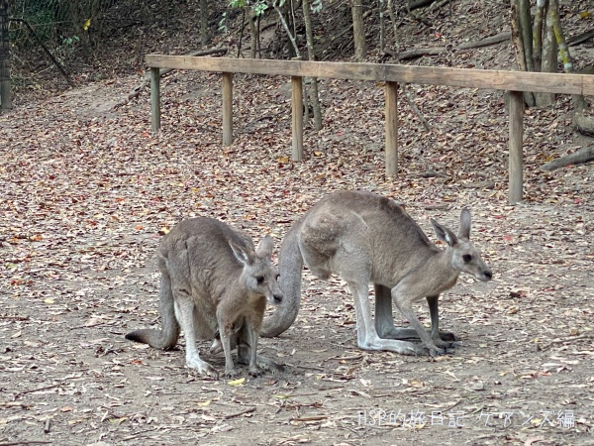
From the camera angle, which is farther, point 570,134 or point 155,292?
point 570,134

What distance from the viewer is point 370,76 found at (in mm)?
10969

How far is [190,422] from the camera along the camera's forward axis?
181 inches

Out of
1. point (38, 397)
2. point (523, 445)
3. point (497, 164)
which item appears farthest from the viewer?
point (497, 164)

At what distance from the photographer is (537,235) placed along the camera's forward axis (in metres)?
8.33

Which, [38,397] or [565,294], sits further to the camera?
[565,294]

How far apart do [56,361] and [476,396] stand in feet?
7.98

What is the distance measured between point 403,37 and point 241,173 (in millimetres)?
5421

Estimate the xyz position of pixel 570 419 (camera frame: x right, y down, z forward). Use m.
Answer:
(1.29, 0.93, 4.45)

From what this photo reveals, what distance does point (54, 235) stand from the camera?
8.84m

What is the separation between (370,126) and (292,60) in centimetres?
164

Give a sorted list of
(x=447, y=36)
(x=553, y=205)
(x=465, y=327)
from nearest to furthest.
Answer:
(x=465, y=327)
(x=553, y=205)
(x=447, y=36)

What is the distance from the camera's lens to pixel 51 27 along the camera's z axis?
64.5 feet

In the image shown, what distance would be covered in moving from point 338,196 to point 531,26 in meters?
6.97

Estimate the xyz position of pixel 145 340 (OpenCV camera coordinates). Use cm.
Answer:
(-94, 72, 582)

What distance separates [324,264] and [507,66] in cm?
813

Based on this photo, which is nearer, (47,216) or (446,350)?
(446,350)

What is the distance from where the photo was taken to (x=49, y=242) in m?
8.58

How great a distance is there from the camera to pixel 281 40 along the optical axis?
17234 millimetres

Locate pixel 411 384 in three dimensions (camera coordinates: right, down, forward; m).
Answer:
(0.62, 0.87, 5.12)

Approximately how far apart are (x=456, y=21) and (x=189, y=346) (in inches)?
437

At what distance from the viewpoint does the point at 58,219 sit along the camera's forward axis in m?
9.49

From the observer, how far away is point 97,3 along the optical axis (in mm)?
20016
